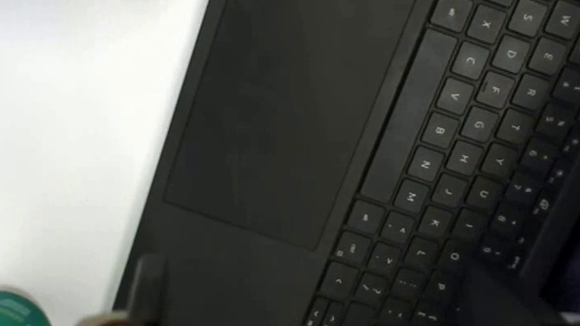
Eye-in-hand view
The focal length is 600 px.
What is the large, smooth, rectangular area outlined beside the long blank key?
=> A touchpad.
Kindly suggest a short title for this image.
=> Dark Computer on a Pale Surface
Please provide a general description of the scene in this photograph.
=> A black laptop lies at an angle on a white surface, with its touchpad and keys in view. Part of a round green object appears in the lower left corner, and blurred dark shapes are visible along the bottom edge.
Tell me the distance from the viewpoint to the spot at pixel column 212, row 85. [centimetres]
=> ~31.4 cm
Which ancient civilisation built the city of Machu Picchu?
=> The Inca civilisation.
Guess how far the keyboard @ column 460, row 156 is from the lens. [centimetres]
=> ~33.7 cm
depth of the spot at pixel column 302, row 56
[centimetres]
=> ~31.7 cm
